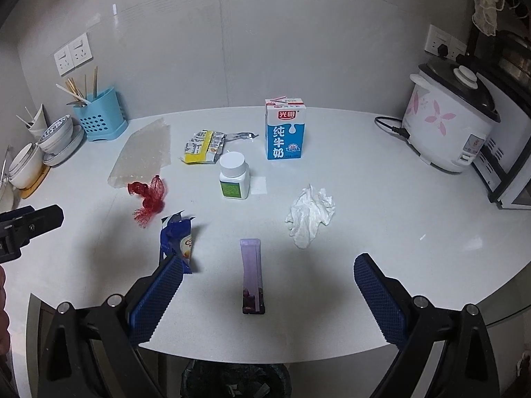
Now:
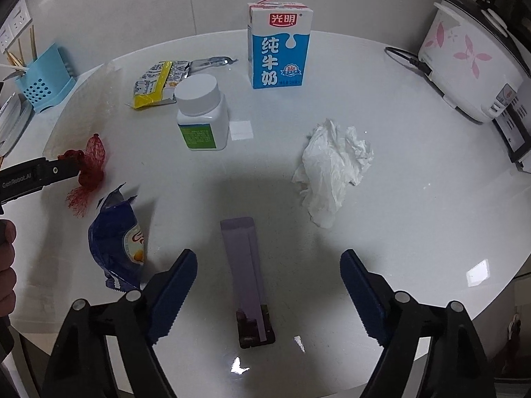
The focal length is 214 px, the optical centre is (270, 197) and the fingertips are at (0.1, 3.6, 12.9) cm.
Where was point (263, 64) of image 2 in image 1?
[274, 143]
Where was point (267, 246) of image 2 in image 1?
[267, 256]
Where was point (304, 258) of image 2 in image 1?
[289, 266]
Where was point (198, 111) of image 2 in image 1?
[233, 175]
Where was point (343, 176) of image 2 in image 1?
[317, 218]
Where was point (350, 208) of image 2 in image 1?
[321, 239]
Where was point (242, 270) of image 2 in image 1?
[250, 268]
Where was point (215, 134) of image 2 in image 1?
[242, 189]
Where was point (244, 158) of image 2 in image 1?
[258, 205]
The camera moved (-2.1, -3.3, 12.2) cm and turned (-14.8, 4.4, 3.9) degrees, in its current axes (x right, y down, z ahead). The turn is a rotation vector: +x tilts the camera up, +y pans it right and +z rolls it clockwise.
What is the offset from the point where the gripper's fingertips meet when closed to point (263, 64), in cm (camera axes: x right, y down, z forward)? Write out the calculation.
Same point in image 1: (274, 143)
Lens distortion: too large to triangulate
Depth by eye ≈ 21.2 cm
Right of the camera ≈ -0.8 cm
Down from the camera ≈ -15.4 cm
Offset = (right, down, depth) − fingertips = (-0.8, -15.4, 21.2) − (0.1, 3.6, 12.9) = (-0.9, -19.0, 8.3) cm
If I closed now, would that point be between the fingertips? no
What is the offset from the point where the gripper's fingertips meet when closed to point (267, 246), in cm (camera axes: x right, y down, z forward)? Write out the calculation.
Same point in image 1: (267, 256)
Lens distortion: small
With the camera's turn undone = (267, 256) rotated by (14.8, -4.4, -3.9) degrees = (253, 200)
Disparity in y = 200 − 246 = -46 px
Pixels from centre = 200 − 197 = 3 px
Depth = (focal length × move down − pixels from centre × move ahead) ÷ disparity = (214 × (-3.3) − 3 × 12.2) ÷ (-46) = (-706.2 − 36.6) ÷ (-46) = -742.8 ÷ (-46) = 16.1 cm
Right of the camera = (x − centre x) × depth ÷ focal length = (267 − 270) × 16.1 ÷ 214 = -0.2 cm
Down from the camera = (y − centre y) × depth ÷ focal length = (246 − 197) × 16.1 ÷ 214 = 3.7 cm
Offset = (right, down, depth) − fingertips = (-0.2, 3.7, 16.1) − (0.1, 3.6, 12.9) = (-0.3, 0.1, 3.2) cm
If I closed now, would that point be between the fingertips? no
